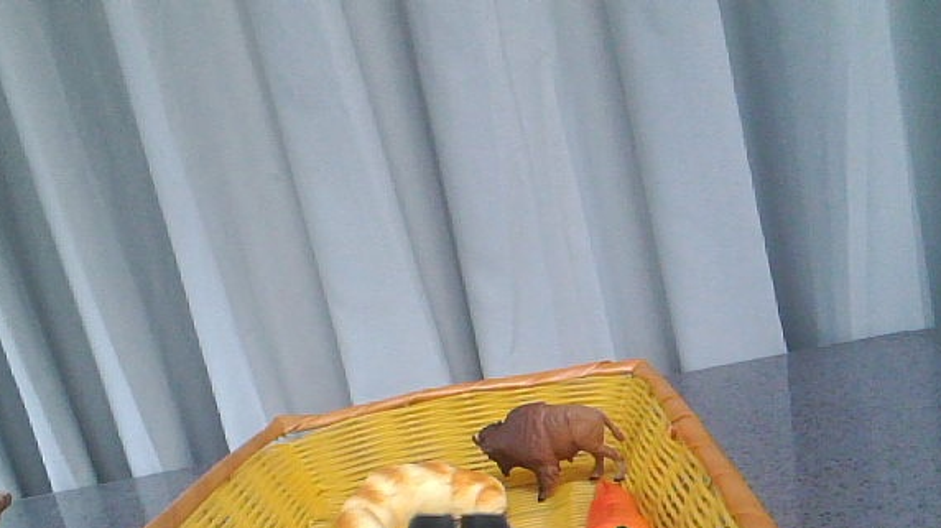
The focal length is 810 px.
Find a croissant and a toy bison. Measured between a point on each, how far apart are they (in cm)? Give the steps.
Croissant: at (375, 517), depth ≈ 48.1 cm
Toy bison: at (537, 436), depth ≈ 50.8 cm
Offset across the image ≈ 10.9 cm
Depth offset = 50.8 - 48.1 = 2.7 cm
Total distance = √(offset across the image² + depth offset²) = √(10.9² + 2.7²) = 11.2 cm
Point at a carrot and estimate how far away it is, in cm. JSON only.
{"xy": [614, 509], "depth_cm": 38.7}
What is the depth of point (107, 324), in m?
0.794
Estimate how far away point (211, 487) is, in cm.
48.1
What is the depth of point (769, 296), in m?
0.741
